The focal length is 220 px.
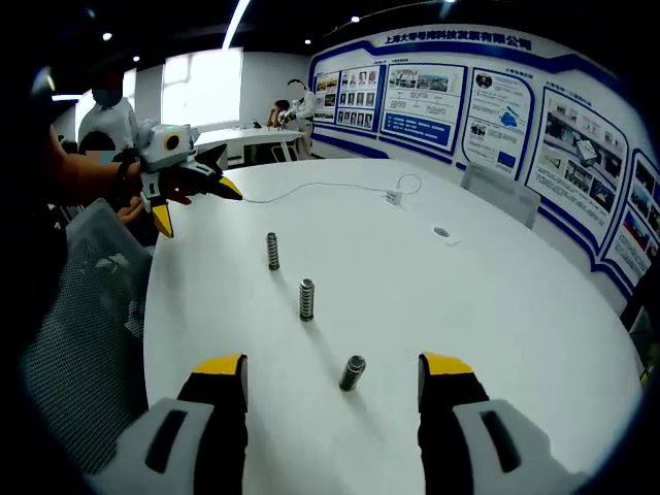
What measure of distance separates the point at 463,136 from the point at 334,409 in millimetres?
2402

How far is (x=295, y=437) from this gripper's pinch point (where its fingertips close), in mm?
107

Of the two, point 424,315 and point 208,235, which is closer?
point 424,315

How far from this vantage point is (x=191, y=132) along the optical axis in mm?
2425

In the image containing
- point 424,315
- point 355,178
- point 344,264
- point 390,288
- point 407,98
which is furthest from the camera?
point 407,98

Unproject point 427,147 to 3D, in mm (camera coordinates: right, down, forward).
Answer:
(1067, -1222, 2104)

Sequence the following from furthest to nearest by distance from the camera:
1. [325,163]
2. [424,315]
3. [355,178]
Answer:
1. [325,163]
2. [355,178]
3. [424,315]

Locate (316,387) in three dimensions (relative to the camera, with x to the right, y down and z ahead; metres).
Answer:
(-0.017, 0.129, 0.184)

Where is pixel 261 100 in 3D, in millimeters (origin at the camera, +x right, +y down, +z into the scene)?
(-1463, -3123, 3407)

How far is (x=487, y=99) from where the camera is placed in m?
1.251

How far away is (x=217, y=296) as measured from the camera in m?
0.260

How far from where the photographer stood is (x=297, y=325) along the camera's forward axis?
0.243 m

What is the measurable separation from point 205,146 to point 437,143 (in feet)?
7.898

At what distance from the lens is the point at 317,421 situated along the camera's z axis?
15.5 centimetres

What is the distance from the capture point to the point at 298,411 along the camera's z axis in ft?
0.527

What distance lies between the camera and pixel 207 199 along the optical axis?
511 mm

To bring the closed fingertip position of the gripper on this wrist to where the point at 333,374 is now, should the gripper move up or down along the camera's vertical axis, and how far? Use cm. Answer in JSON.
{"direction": "down", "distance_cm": 6.0}

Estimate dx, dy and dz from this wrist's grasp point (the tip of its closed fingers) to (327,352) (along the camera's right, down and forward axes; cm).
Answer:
(-1.1, 4.3, 9.3)

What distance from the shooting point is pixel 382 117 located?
2487 millimetres

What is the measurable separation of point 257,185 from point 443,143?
215.1 centimetres

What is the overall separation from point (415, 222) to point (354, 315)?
1.072 feet

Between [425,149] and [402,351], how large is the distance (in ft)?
8.297

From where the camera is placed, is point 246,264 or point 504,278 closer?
point 246,264

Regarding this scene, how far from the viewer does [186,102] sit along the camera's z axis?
2623mm

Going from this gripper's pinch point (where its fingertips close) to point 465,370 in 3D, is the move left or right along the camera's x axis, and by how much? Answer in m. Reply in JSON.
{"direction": "right", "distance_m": 0.052}

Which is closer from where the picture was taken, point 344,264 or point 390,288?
point 390,288

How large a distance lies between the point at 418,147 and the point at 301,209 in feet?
7.697
